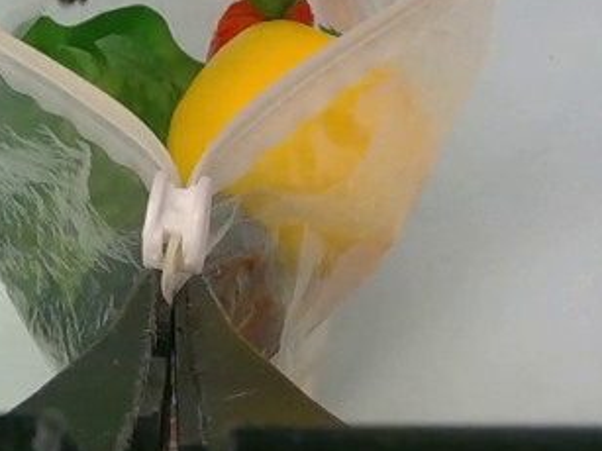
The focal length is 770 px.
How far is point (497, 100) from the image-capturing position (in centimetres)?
46.3

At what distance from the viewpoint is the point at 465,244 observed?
42.3 centimetres

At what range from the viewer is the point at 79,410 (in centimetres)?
8.0

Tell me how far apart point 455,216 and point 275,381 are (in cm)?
34.7

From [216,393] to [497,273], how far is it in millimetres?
350

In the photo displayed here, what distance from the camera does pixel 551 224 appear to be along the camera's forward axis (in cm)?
43.6

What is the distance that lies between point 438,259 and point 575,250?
7.6cm

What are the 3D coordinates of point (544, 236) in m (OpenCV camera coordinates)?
(0.127, 0.005, 0.433)

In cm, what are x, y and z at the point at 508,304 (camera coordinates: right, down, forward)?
(10.4, 4.0, 41.4)

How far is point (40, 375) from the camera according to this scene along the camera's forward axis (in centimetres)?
35.6

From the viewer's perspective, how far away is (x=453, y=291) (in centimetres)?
41.1

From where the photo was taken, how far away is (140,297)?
124 mm

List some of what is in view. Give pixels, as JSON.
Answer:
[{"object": "zipper", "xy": [175, 224]}, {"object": "yellow fruit", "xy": [226, 91]}]

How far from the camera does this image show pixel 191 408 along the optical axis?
0.275ft
